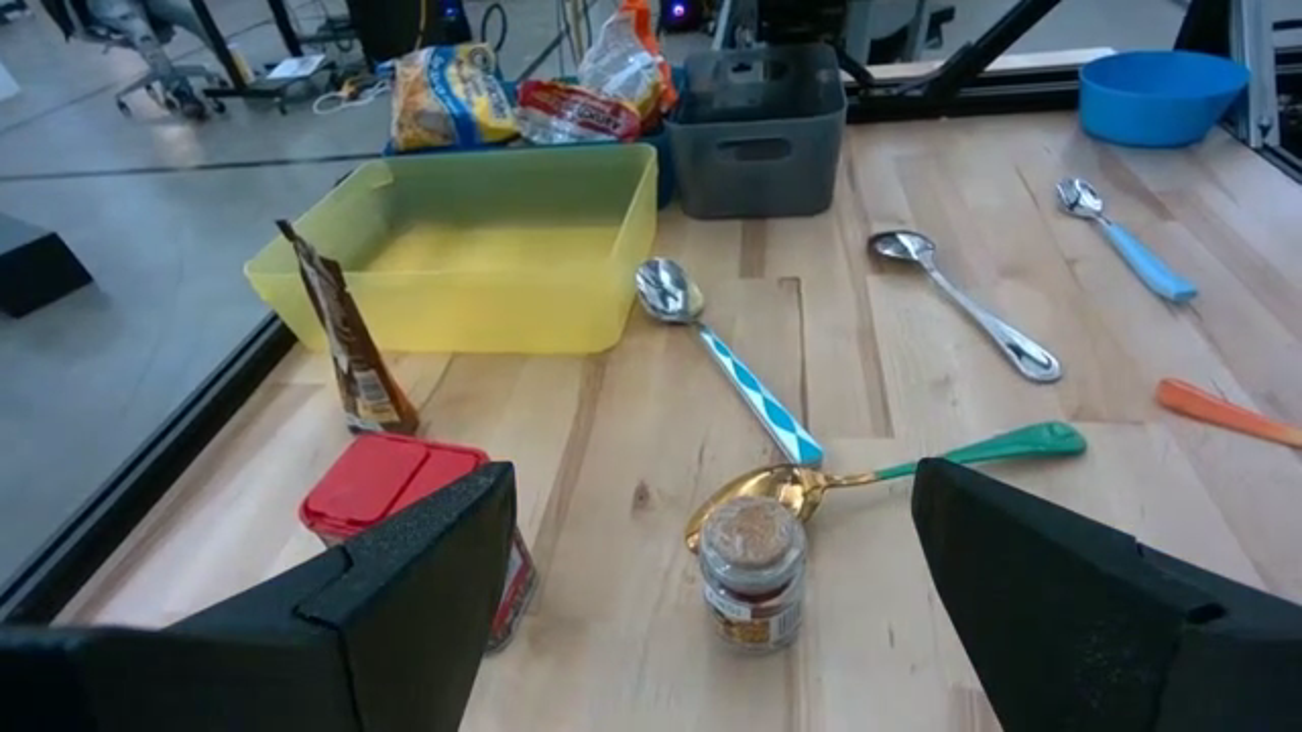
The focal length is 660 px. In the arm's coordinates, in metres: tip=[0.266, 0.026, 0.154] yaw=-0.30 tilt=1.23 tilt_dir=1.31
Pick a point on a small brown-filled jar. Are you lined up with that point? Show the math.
Small brown-filled jar: at (747, 574)
Spot straight below the gripper: below the image
Offset right in the image ≈ 0.007 m
Offset up in the image ≈ 0.063 m
Image right, in the arm's axes = (cos(yaw), sin(yaw)) = (cos(-0.30), sin(-0.30)) = (0.955, -0.296)
Image up, in the arm's axes = (-sin(yaw), cos(yaw)) = (0.296, 0.955)
Move = offset right · image right + offset up · image up = 0.007 · (0.955, -0.296) + 0.063 · (0.296, 0.955) = (0.025, 0.058) m
New position = tip + move = (0.266, 0.026) + (0.025, 0.058) = (0.291, 0.084) m
Length of the move = √(0.025² + 0.058²) = 0.063 m
Lined up (within 0.02 m)? 0.063 ≥ 0.02, so no
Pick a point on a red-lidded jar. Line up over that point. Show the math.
Red-lidded jar: at (379, 480)
Spot straight below the gripper: below the image
Offset right in the image ≈ -0.127 m
Offset up in the image ≈ 0.093 m
Image right, in the arm's axes = (cos(yaw), sin(yaw)) = (cos(-0.30), sin(-0.30)) = (0.955, -0.296)
Image up, in the arm's axes = (-sin(yaw), cos(yaw)) = (0.296, 0.955)
Move = offset right · image right + offset up · image up = -0.127 · (0.955, -0.296) + 0.093 · (0.296, 0.955) = (-0.094, 0.126) m
New position = tip + move = (0.266, 0.026) + (-0.094, 0.126) = (0.172, 0.152) m
Length of the move = √((-0.094)² + 0.126²) = 0.157 m
Lined up to begin with (within 0.02 m)? 0.157 ≥ 0.02, so no
